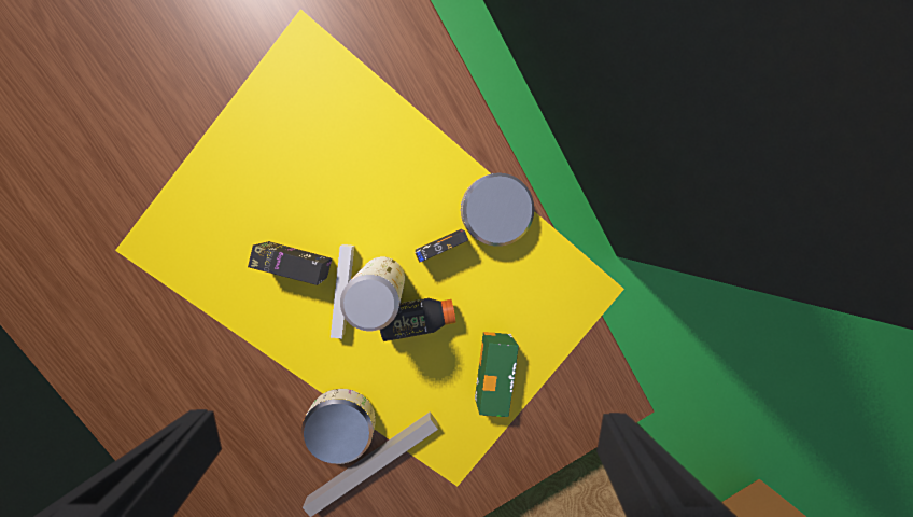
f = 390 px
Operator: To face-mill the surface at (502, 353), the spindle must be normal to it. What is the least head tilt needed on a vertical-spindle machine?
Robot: 0 degrees
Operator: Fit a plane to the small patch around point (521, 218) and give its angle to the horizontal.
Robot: 0 degrees
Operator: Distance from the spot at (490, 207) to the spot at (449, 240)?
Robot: 6.1 cm
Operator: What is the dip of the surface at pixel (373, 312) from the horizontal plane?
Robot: 0 degrees
